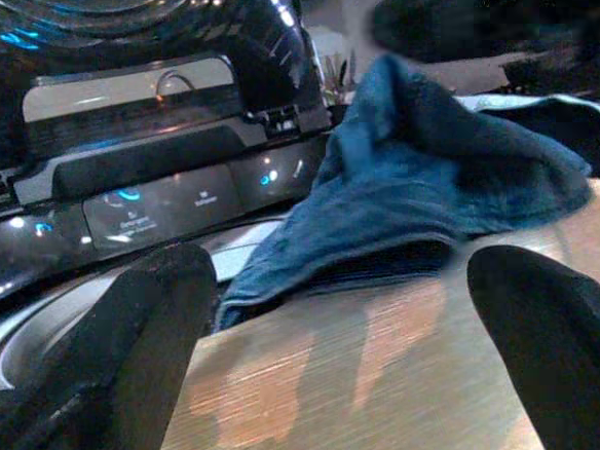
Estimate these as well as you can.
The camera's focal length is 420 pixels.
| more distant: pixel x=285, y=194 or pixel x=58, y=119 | Pixel x=285, y=194 |
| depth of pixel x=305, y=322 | 5.9 inches |
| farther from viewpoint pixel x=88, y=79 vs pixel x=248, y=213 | Pixel x=248, y=213 |
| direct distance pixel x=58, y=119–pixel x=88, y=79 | 2.2 inches |
